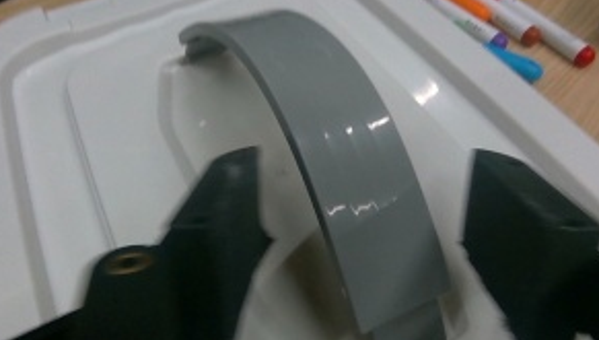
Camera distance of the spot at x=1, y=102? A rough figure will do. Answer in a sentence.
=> The photo places the spot at x=1, y=102 at a depth of 16 centimeters.
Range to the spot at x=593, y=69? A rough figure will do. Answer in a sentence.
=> The distance from the camera to the spot at x=593, y=69 is 33 centimeters.
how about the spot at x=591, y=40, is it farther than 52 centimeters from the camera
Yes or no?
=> no
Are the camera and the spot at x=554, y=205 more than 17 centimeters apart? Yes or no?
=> no
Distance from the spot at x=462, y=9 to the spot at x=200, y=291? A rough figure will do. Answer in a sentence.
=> A straight line from the spot at x=200, y=291 to the spot at x=462, y=9 would be 36 centimeters long.
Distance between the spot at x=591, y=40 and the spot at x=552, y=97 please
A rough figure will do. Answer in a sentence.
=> The distance of the spot at x=591, y=40 from the spot at x=552, y=97 is about 8 centimeters.
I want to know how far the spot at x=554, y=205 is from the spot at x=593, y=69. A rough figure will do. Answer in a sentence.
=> The actual distance between the spot at x=554, y=205 and the spot at x=593, y=69 is close to 32 centimeters.
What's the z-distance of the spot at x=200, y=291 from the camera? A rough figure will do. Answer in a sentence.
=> Along the camera's viewing axis, the spot at x=200, y=291 is 7 centimeters out.
